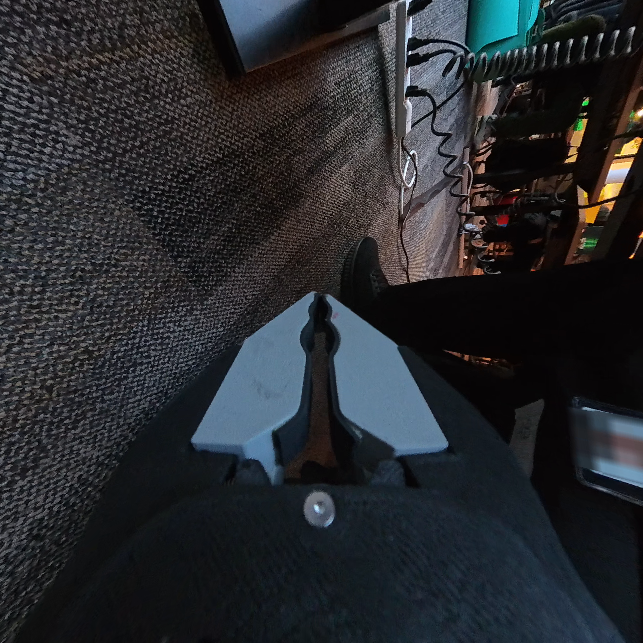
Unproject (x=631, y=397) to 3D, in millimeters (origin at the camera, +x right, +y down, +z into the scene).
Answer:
(275, 67, 240)

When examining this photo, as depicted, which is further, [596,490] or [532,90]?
[532,90]

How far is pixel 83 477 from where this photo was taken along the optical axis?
0.939 feet

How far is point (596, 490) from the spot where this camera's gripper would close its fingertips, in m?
0.27

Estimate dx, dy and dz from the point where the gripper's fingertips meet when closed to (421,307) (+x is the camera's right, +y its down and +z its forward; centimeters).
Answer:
(19.0, -1.1, 35.9)

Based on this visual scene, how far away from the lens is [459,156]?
66.54 inches

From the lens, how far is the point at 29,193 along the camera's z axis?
0.734 ft

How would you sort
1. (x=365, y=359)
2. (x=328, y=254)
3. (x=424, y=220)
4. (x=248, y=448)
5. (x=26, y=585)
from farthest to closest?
(x=424, y=220), (x=328, y=254), (x=26, y=585), (x=365, y=359), (x=248, y=448)

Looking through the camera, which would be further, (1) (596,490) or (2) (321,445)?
(2) (321,445)

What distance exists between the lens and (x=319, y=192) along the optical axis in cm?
55.1

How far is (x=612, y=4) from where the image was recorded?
62.34 inches

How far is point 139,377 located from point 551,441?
0.45 metres

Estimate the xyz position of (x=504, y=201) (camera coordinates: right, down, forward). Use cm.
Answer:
(189.4, -124.4, 279.6)

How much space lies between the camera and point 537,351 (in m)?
0.36

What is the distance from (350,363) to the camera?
89 millimetres

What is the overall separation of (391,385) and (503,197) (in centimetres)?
354.3

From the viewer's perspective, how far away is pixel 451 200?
169.3 cm

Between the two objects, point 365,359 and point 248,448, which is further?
point 365,359

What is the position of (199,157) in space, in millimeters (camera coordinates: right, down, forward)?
(-152, -204, 336)

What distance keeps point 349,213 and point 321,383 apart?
0.42m

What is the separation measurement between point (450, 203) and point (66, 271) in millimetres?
1897

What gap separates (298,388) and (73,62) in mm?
354

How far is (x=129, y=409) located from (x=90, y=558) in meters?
0.33

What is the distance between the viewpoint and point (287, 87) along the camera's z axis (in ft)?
1.43

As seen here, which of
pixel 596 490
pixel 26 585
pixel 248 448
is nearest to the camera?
pixel 248 448

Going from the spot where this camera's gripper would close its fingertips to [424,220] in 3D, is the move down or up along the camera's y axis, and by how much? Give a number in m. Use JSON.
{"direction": "up", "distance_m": 0.446}

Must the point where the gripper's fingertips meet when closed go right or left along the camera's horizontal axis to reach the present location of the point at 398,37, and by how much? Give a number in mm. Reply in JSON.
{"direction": "right", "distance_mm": 183}
